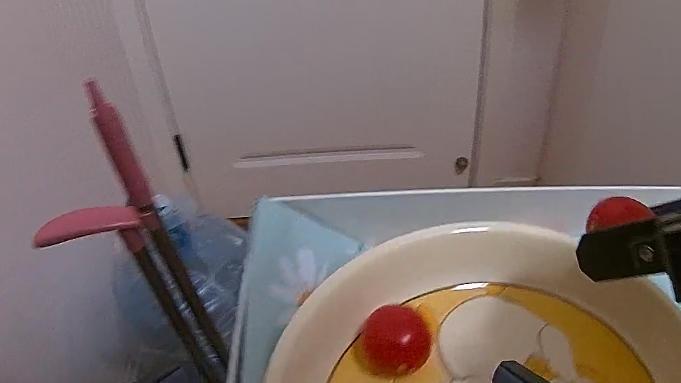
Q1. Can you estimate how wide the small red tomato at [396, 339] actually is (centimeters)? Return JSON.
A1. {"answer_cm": 3.2}

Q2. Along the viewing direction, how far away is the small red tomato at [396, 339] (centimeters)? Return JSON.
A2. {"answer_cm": 21.7}

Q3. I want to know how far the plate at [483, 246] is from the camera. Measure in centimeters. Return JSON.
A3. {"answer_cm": 25.4}

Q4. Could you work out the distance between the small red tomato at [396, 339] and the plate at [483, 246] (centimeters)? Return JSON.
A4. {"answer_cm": 7.4}

